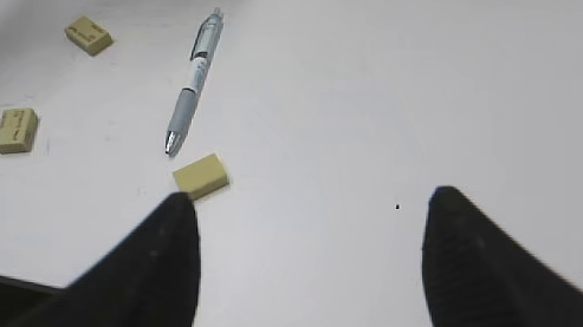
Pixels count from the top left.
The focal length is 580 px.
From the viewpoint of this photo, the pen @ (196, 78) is 422 mm away.
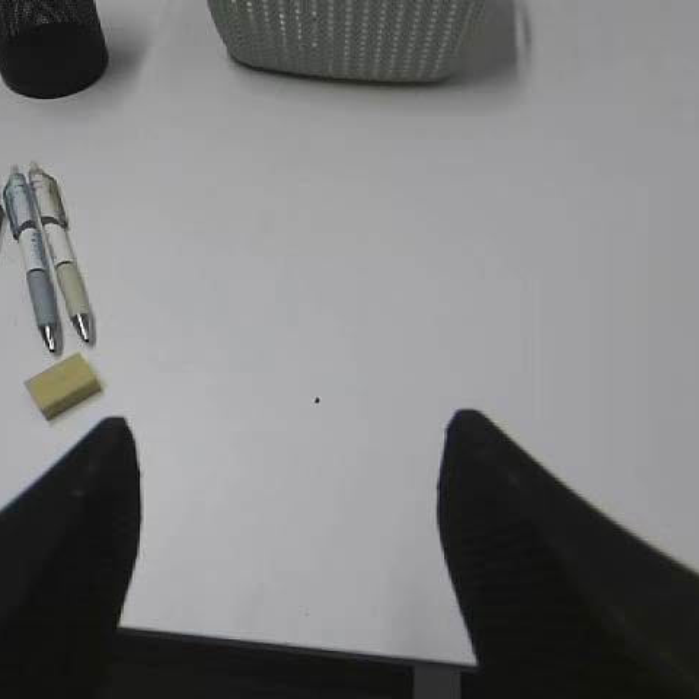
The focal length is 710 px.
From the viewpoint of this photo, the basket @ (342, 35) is 450 mm away.
